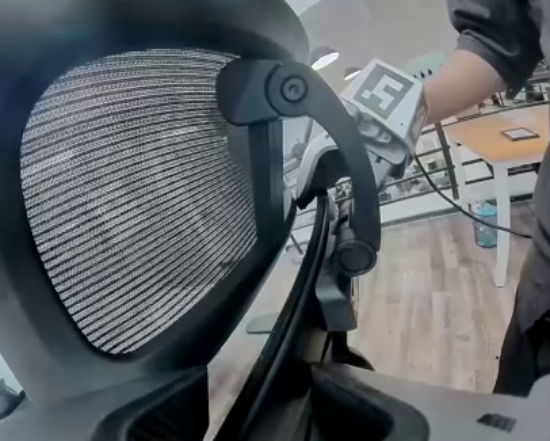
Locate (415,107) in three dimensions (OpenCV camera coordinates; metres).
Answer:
(0.163, -0.140, 0.212)

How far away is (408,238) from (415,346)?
0.962 metres

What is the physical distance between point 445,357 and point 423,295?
403 mm

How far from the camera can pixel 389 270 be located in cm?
128.7

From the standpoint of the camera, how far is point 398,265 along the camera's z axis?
128.3 cm

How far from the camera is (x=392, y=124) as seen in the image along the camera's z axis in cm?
22.4

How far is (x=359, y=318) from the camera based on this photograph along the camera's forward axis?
1.065 meters

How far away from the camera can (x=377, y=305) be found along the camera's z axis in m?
1.077

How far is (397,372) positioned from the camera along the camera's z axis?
0.671 meters

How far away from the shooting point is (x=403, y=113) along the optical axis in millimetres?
217

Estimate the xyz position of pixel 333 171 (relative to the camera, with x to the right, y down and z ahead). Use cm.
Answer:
(8.5, -7.3, 29.9)

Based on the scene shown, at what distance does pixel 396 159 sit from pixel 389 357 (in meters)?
0.960

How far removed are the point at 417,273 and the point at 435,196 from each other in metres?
1.000

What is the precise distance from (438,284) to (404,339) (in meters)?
0.420

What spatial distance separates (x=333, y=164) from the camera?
0.961ft

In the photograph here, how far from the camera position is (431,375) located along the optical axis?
22.87 inches

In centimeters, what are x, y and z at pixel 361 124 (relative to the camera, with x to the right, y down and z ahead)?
(10.7, -12.4, 24.6)

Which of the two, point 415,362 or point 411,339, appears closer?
point 415,362

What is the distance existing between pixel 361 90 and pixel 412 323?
43.05 inches
